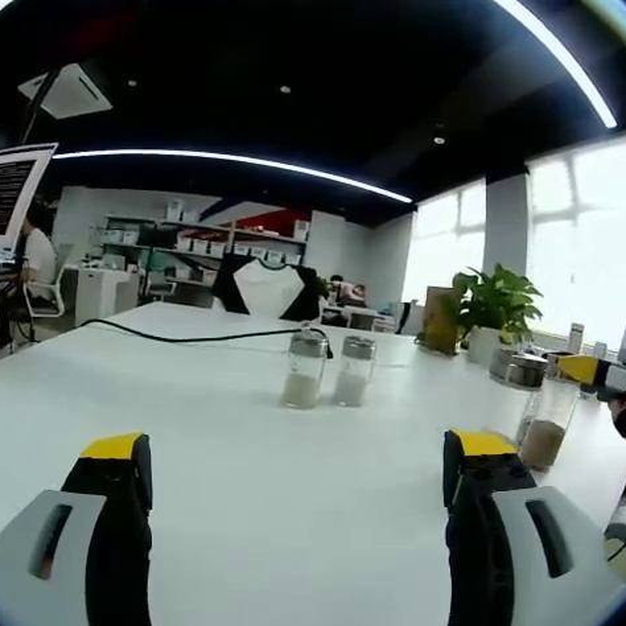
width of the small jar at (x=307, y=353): 4.0 cm.
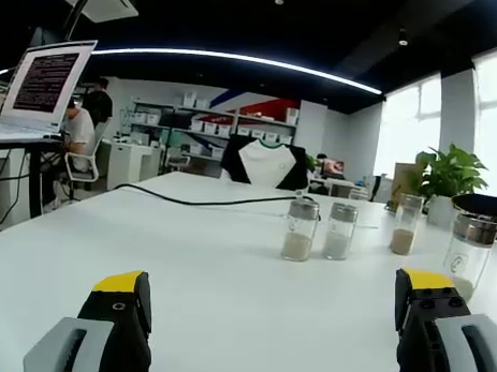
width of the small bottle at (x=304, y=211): 4.0 cm.
